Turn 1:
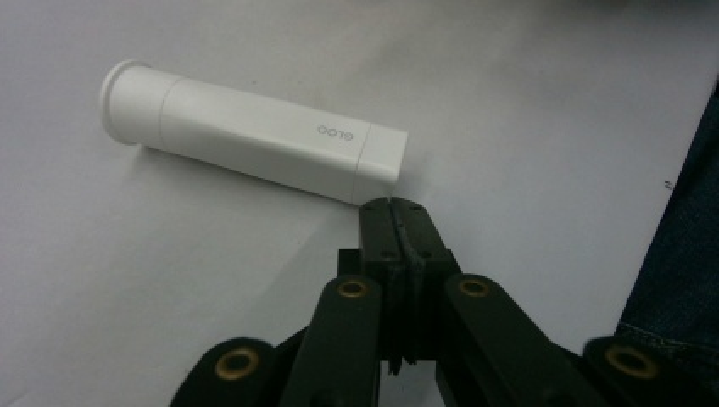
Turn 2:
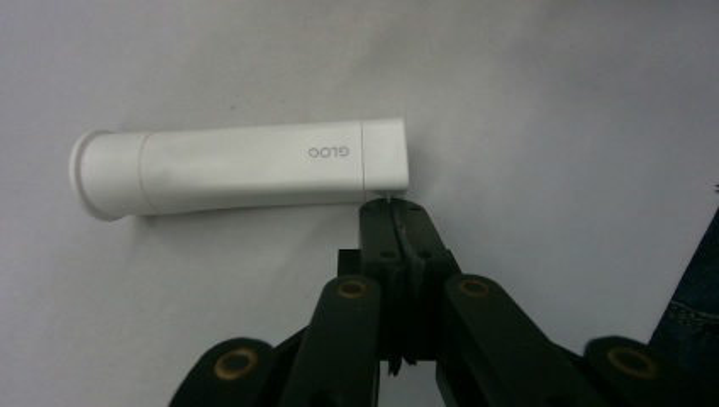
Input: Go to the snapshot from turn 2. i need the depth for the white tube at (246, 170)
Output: about 10cm
